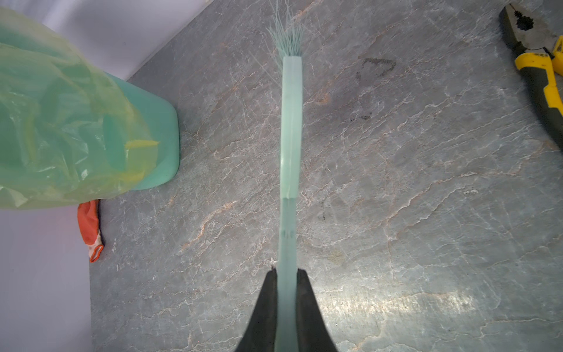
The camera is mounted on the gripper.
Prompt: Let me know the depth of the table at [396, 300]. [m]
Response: Approx. 0.238 meters

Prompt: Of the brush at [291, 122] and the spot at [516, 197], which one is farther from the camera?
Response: The spot at [516, 197]

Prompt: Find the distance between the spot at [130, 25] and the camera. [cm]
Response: Approx. 46.3 centimeters

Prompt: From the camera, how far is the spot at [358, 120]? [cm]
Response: Approx. 27.2 centimeters

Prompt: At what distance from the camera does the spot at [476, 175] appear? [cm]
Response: Approx. 21.3 centimeters

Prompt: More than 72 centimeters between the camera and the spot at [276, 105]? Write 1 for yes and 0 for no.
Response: 0

